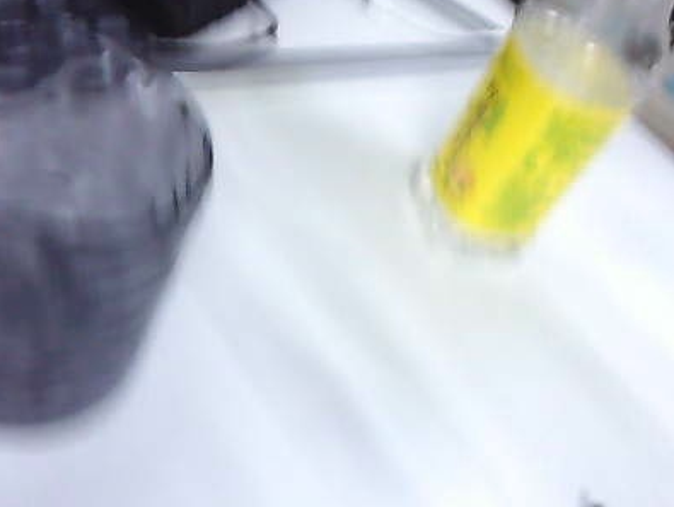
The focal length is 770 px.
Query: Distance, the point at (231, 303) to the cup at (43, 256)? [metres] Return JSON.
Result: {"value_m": 0.126}
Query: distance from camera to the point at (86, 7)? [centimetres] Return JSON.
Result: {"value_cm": 35.5}
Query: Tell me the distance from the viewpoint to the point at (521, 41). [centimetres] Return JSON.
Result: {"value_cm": 31.6}
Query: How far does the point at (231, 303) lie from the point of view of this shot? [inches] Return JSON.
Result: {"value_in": 12.2}
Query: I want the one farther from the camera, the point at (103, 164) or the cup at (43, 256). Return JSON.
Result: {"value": "point at (103, 164)"}
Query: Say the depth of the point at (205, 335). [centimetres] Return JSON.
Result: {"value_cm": 29.5}
